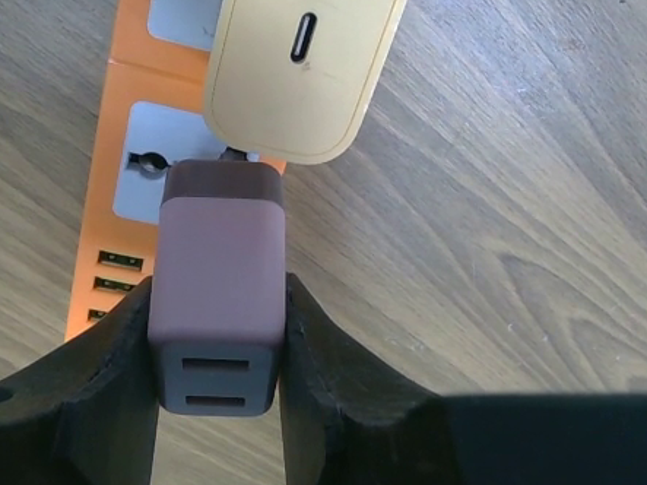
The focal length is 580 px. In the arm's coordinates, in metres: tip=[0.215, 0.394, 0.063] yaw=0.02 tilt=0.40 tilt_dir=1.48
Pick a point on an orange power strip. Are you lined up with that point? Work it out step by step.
Orange power strip: at (111, 199)
Where the gripper would land: (222, 276)
Error right in the picture ≈ -0.028 m
Error up in the picture ≈ 0.018 m
Picture right, in the arm's axes = (cos(yaw), sin(yaw)) = (cos(0.02), sin(0.02)) = (1.000, 0.020)
Picture up, in the arm's axes = (-sin(yaw), cos(yaw)) = (-0.020, 1.000)
Move = error right × picture right + error up × picture up = -0.028 × (1.000, 0.020) + 0.018 × (-0.020, 1.000) = (-0.028, 0.017) m
Target = tip + move = (0.215, 0.394) + (-0.028, 0.017) = (0.187, 0.411) m
Distance to move = √((-0.028)² + 0.017²) = 0.033 m
Lined up (within 0.02 m)? 0.033 ≥ 0.02, so no
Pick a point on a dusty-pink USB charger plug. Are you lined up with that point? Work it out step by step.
Dusty-pink USB charger plug: at (221, 287)
Where the gripper would land: (222, 276)
Error right in the picture ≈ 0.000 m
Error up in the picture ≈ 0.019 m
Picture right, in the arm's axes = (cos(yaw), sin(yaw)) = (cos(0.02), sin(0.02)) = (1.000, 0.020)
Picture up, in the arm's axes = (-sin(yaw), cos(yaw)) = (-0.020, 1.000)
Move = error right × picture right + error up × picture up = 0.000 × (1.000, 0.020) + 0.019 × (-0.020, 1.000) = (0.000, 0.019) m
Target = tip + move = (0.215, 0.394) + (0.000, 0.019) = (0.215, 0.413) m
Distance to move = √(0.000² + 0.019²) = 0.019 m
Lined up (within 0.02 m)? 0.019 < 0.02, so yes
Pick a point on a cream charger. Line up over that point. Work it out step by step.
Cream charger: at (311, 22)
Where the gripper would land: (222, 276)
Error right in the picture ≈ 0.016 m
Error up in the picture ≈ 0.069 m
Picture right, in the arm's axes = (cos(yaw), sin(yaw)) = (cos(0.02), sin(0.02)) = (1.000, 0.020)
Picture up, in the arm's axes = (-sin(yaw), cos(yaw)) = (-0.020, 1.000)
Move = error right × picture right + error up × picture up = 0.016 × (1.000, 0.020) + 0.069 × (-0.020, 1.000) = (0.015, 0.069) m
Target = tip + move = (0.215, 0.394) + (0.015, 0.069) = (0.230, 0.463) m
Distance to move = √(0.015² + 0.069²) = 0.071 m
Already lined up (within 0.02 m)? 0.071 ≥ 0.02, so no
